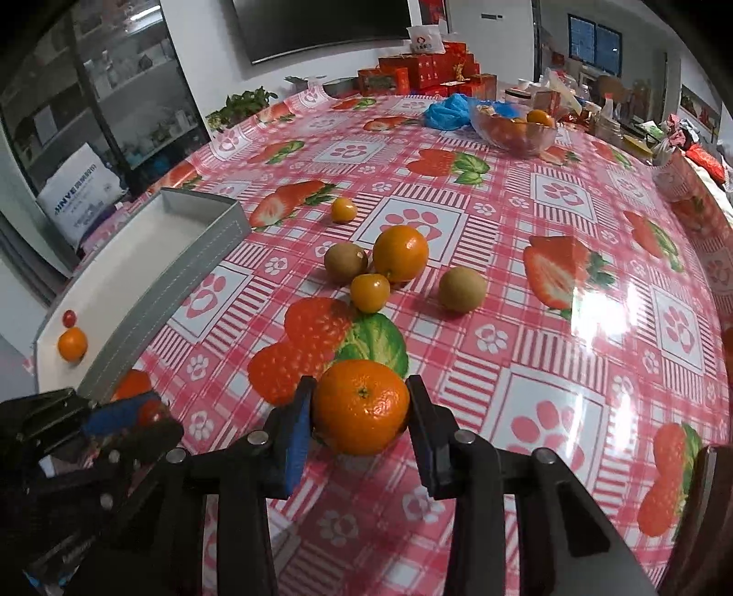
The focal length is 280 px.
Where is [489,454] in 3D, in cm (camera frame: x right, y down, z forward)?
(3.7, 4.0, 6.7)

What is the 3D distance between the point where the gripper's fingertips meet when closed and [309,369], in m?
0.04

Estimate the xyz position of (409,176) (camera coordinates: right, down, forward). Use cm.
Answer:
(5.0, -13.6, 25.4)

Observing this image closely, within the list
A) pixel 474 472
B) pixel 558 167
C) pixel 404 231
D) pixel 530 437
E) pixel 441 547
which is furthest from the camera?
pixel 558 167

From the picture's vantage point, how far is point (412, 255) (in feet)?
0.51

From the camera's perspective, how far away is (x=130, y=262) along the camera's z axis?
26.0cm

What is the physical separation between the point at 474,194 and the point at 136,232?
0.41 metres

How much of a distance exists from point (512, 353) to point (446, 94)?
8.120 ft

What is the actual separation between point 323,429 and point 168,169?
1616 millimetres

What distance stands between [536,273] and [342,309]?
134mm

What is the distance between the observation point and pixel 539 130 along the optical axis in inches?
9.13

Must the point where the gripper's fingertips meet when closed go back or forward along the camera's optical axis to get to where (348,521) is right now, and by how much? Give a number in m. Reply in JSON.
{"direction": "back", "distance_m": 0.026}

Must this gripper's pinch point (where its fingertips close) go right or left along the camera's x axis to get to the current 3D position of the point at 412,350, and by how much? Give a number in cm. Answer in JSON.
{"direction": "right", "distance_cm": 2.7}

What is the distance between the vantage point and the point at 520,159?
0.26m

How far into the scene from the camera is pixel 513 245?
7.18 inches

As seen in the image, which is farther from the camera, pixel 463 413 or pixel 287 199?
pixel 287 199

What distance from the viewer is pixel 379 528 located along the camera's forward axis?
9.9 centimetres

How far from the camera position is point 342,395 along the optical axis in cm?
9.7

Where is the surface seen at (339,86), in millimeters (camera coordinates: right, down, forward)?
(-142, -1634, 1543)

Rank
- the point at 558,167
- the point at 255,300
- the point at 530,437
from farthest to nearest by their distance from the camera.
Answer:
the point at 558,167 > the point at 255,300 > the point at 530,437

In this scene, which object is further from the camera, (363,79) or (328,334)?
(363,79)

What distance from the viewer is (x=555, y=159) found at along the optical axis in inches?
10.26

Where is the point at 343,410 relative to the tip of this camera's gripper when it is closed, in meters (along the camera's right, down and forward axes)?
(-0.007, -0.003, -0.035)

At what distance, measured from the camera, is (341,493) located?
0.11m

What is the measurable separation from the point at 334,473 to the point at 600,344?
0.17 meters

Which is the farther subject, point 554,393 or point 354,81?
point 354,81

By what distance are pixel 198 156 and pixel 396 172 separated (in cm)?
32.7
